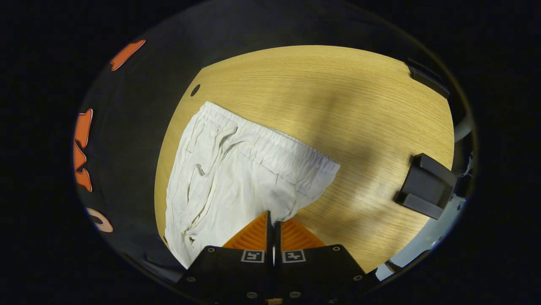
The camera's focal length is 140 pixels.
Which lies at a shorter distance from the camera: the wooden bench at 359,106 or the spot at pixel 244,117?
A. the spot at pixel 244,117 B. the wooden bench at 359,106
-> B
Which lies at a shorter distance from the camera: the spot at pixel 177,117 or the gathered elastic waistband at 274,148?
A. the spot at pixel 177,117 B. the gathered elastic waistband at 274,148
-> B
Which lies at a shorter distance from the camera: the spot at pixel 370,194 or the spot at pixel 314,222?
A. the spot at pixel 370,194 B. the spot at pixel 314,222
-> A
